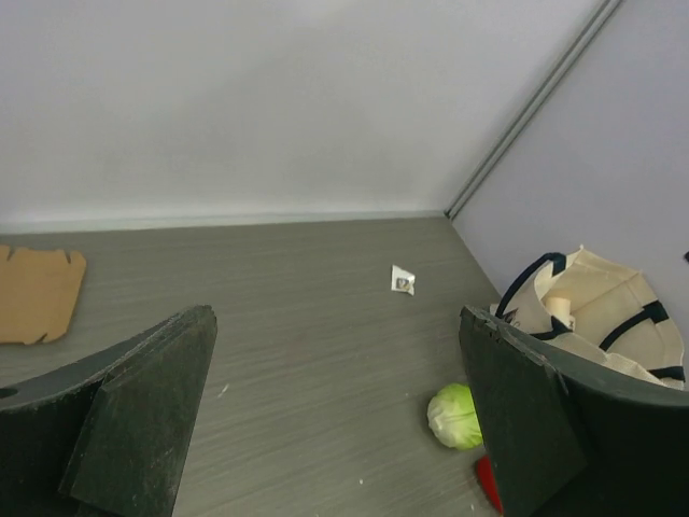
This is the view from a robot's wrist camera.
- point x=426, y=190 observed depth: 1.051 m.
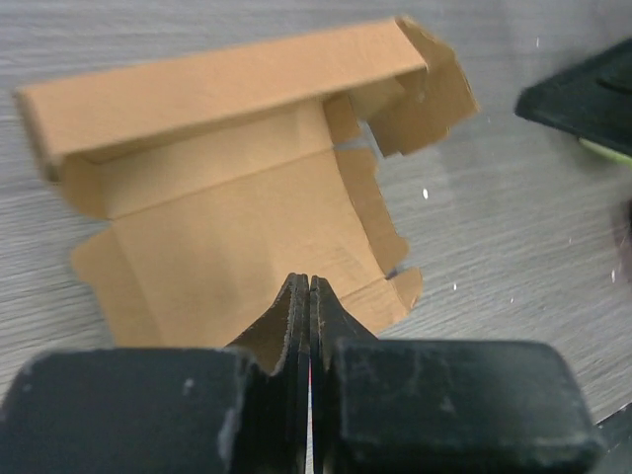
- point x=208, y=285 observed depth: 0.190 m.
